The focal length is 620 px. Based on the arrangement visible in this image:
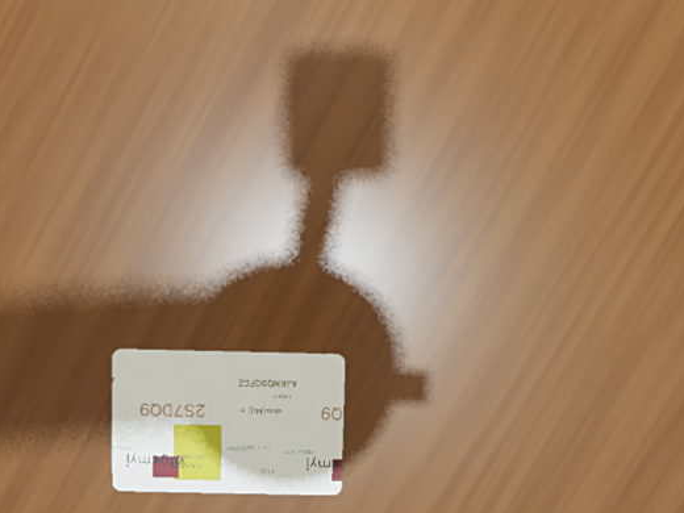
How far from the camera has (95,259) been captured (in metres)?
0.227

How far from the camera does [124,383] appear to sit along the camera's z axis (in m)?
0.230

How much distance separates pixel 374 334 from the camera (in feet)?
0.761

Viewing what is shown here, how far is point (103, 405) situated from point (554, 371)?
0.169 m

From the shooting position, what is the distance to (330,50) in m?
0.224

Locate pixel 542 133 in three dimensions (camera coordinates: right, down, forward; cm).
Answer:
(7.3, -4.5, 22.8)

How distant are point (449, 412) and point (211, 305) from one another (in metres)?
0.098

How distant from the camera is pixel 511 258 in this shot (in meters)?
0.231

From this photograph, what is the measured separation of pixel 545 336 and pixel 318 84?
12.4 cm

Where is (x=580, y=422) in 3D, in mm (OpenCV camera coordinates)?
(90, 63, 237)

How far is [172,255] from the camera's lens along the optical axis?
227 millimetres

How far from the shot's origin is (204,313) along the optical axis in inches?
9.03

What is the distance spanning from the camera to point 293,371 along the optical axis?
9.10 inches
